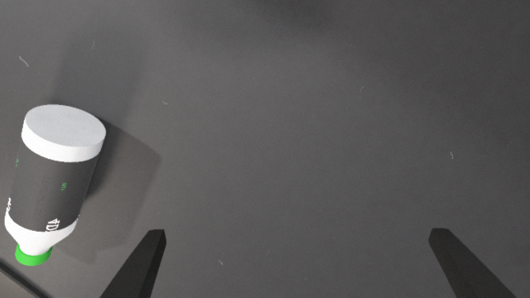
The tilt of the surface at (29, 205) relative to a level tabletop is 9°.
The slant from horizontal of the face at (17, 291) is 0°.
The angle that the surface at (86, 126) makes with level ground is 90°.
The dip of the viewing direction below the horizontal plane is 59°.
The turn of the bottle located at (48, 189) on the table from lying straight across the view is 62°.
